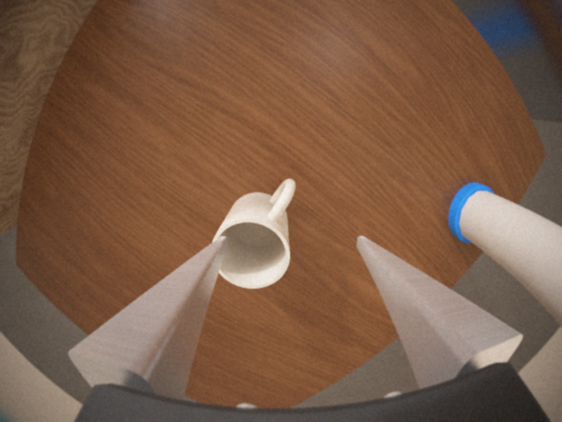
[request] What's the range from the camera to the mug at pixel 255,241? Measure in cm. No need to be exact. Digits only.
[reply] 31
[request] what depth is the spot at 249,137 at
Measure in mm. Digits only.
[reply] 278
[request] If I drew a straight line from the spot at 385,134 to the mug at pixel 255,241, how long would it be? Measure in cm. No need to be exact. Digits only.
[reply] 21
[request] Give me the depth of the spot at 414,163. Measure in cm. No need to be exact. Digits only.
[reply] 29
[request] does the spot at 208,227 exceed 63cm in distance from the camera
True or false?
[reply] False.
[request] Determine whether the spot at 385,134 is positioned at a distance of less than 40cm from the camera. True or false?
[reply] True.
